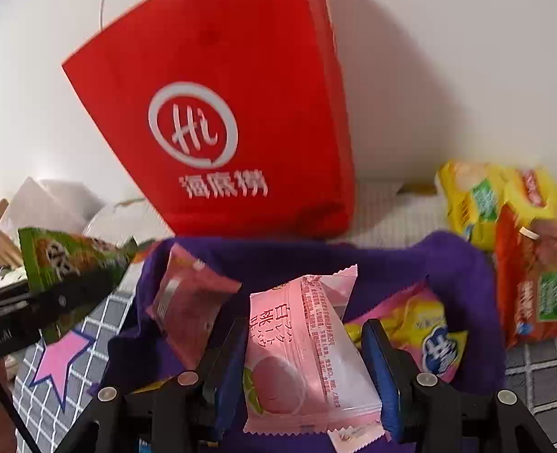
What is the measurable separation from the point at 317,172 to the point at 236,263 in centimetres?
12.1

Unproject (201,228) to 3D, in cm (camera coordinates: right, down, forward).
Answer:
(-9.0, 0.1, 32.3)

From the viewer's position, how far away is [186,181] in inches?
10.60

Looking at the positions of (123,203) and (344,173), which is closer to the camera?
(344,173)

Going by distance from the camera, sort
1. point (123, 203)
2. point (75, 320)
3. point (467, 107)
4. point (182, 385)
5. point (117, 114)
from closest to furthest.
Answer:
point (182, 385) → point (75, 320) → point (117, 114) → point (467, 107) → point (123, 203)

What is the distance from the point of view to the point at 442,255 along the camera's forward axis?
0.208 meters

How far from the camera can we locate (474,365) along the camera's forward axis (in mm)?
144

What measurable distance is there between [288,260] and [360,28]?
24.7 centimetres

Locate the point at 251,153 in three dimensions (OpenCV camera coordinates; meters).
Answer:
(-0.022, -0.060, 0.223)

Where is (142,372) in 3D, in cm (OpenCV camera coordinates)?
(-14.4, 14.3, 23.4)

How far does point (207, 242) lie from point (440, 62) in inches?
12.47

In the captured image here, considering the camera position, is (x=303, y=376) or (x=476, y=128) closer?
(x=303, y=376)

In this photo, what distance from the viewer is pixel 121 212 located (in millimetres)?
466

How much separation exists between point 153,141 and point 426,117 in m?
0.290

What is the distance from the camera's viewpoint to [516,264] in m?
0.164

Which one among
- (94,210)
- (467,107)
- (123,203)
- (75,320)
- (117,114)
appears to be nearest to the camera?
(75,320)

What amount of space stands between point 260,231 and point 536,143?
0.378 metres

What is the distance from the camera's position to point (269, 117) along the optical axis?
19.4cm

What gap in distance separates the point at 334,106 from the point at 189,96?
0.362ft

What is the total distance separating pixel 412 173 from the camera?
331 mm

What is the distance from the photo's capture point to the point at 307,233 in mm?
286

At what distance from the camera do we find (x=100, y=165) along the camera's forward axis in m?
0.441
